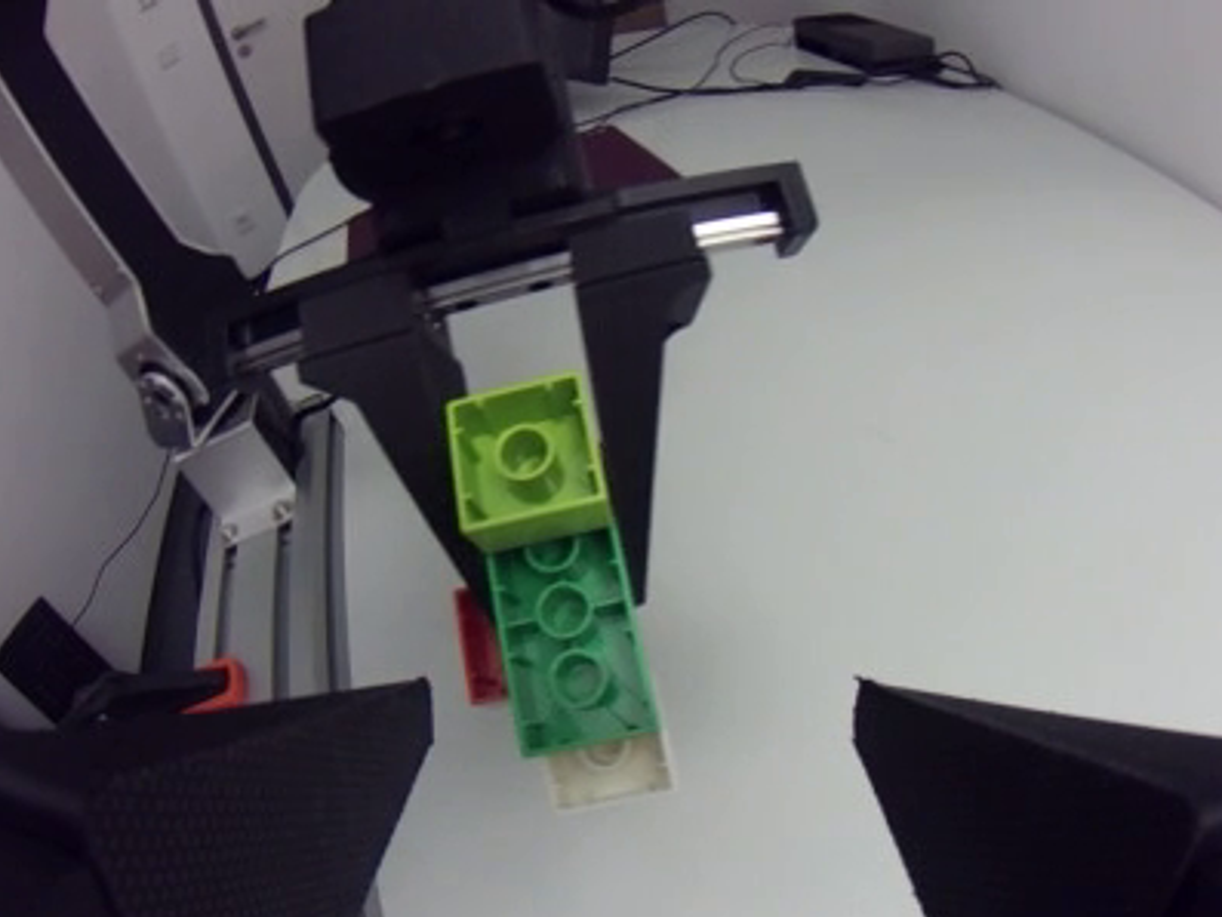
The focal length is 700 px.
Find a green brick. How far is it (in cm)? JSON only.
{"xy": [534, 496], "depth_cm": 15.2}
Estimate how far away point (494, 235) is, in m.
0.145
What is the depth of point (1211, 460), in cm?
32.4
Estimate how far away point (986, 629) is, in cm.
29.3
